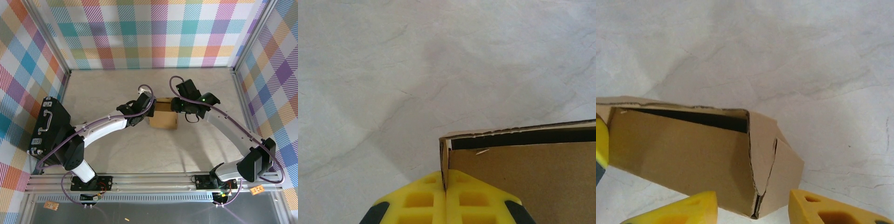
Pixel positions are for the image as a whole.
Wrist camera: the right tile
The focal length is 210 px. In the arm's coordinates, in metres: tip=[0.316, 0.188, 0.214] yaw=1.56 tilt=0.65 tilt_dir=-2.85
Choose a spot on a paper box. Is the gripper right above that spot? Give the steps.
Paper box: pixel (688, 155)
Where the gripper would land: (763, 190)
Gap right in the picture ≈ -0.053 m
Gap up in the picture ≈ 0.021 m
Picture right, in the arm's axes = (cos(yaw), sin(yaw)) = (cos(1.56), sin(1.56)) = (0.011, 1.000)
Picture up, in the arm's axes = (-sin(yaw), cos(yaw)) = (-1.000, 0.011)
Move = gap right × picture right + gap up × picture up = -0.053 × (0.011, 1.000) + 0.021 × (-1.000, 0.011) = (-0.022, -0.053) m
Target = tip + move = (0.316, 0.188) + (-0.022, -0.053) = (0.294, 0.135) m
Distance to move = √((-0.022)² + (-0.053)²) = 0.057 m
Lined up (within 0.02 m)? 0.057 ≥ 0.02, so no
